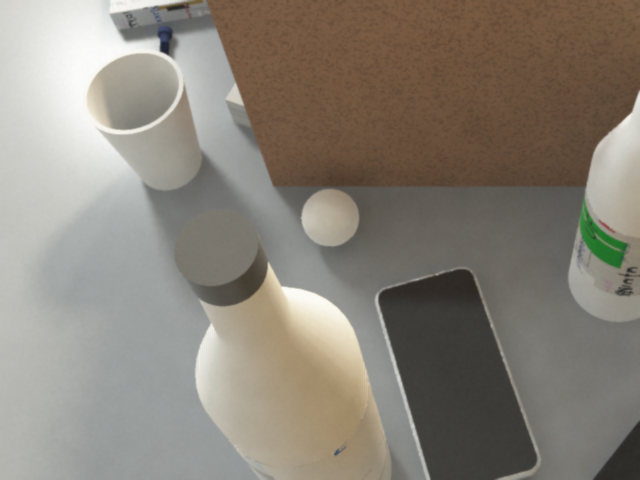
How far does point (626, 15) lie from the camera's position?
49.7 centimetres

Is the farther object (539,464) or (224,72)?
(224,72)

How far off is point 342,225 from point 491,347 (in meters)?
0.13

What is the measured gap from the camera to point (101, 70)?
25.50 inches

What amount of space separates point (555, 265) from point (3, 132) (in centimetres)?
44.5

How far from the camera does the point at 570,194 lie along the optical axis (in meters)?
0.65

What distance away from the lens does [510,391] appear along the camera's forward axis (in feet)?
1.91

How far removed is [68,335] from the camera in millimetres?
655

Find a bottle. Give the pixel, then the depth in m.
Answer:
(278, 362), 0.374 m

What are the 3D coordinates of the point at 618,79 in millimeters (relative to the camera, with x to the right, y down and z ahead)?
(175, -94, 545)

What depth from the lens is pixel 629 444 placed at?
55.5 centimetres

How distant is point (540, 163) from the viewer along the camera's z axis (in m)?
0.63

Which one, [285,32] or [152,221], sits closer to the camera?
[285,32]

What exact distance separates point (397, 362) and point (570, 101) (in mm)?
196

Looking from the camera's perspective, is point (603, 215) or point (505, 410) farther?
point (505, 410)

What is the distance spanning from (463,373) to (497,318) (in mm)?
48

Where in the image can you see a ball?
(330, 217)

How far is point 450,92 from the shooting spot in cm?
57.0

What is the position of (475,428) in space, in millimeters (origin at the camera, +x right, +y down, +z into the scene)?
(96, 116, 574)
